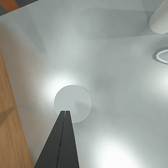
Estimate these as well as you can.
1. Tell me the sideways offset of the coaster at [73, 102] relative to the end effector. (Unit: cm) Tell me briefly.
Approximately 1.5 cm to the right.
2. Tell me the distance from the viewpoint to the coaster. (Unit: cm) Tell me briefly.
Approximately 20.3 cm.
